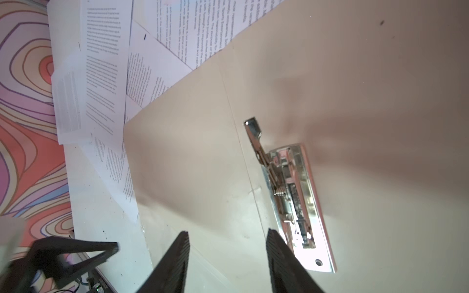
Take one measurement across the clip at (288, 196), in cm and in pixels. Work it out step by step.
Actual size ≈ 4.1 cm
Endpoints: (271, 202), (315, 188)
Size in pixels = √((315 - 271)² + (202 - 188)²) = 46 px
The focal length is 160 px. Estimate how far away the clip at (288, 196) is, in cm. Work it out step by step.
Distance = focal length · actual size / size in pixels = 160 · 4.1 / 46 = 14.3 cm
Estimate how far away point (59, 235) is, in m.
0.594
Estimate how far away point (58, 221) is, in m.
0.586
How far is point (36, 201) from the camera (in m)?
0.537
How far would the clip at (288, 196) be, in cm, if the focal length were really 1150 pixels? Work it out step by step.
Distance = focal length · actual size / size in pixels = 1150 · 4.1 / 46 = 102.5 cm
